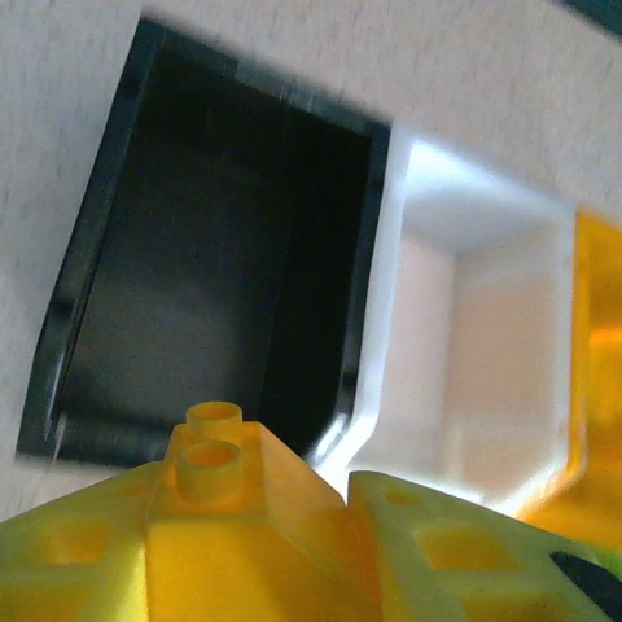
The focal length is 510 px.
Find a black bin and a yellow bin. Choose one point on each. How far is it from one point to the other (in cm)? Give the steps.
Black bin: at (213, 281), depth ≈ 27.0 cm
Yellow bin: at (616, 502), depth ≈ 31.8 cm
Gap across the image ≈ 28.7 cm
Depth gap = 31.8 − 27.0 = 4.8 cm
Straight-line distance = √(gap across the image² + depth gap²) = √(28.7² + 4.8²) = 29.1 cm
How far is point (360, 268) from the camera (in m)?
0.216
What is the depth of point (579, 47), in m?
0.434
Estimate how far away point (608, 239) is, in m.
0.281
